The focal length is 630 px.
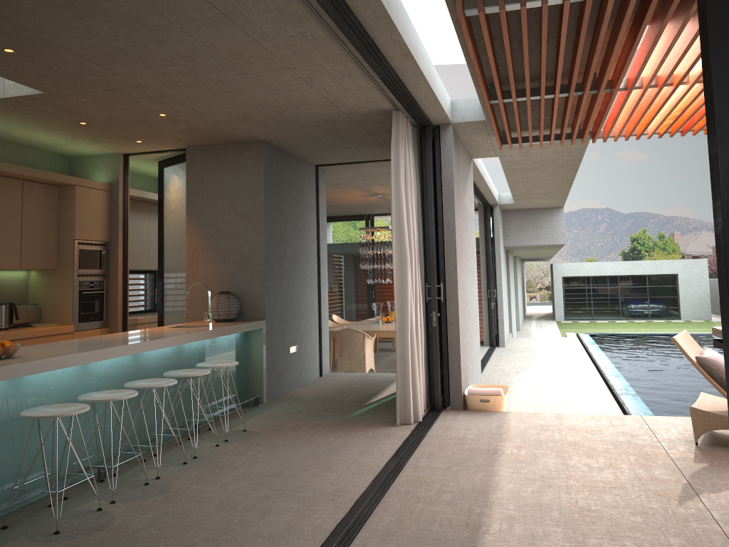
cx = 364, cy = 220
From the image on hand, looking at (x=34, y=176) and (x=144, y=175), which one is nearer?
(x=34, y=176)

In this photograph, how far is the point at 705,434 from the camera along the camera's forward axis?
5204 millimetres

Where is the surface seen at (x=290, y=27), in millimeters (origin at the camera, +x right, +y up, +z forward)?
(-470, 1232, 4012)

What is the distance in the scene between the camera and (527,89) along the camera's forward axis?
4838 millimetres

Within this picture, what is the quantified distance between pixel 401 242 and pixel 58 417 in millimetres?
3280

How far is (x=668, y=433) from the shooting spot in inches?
208

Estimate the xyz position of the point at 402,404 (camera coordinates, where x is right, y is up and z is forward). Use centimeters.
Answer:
(35, -169, 577)

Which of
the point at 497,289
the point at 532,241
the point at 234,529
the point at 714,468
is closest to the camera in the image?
the point at 234,529

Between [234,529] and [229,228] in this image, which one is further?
[229,228]

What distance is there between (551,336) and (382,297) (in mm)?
6892

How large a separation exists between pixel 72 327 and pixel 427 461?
4.39 m

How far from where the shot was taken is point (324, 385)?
26.1ft

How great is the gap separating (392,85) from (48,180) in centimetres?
406

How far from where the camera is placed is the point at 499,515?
3591 mm

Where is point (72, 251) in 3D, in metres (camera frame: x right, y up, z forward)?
(-3.28, -0.35, 7.08)

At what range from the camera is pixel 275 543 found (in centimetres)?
324

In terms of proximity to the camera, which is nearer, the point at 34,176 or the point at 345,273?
the point at 34,176

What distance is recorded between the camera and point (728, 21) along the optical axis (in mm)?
2333

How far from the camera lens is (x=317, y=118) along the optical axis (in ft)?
20.7

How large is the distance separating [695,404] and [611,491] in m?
1.60

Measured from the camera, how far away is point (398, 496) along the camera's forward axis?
3.93 metres

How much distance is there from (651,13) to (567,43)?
0.96m

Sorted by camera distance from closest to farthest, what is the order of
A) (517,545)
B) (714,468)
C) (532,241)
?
(517,545) < (714,468) < (532,241)
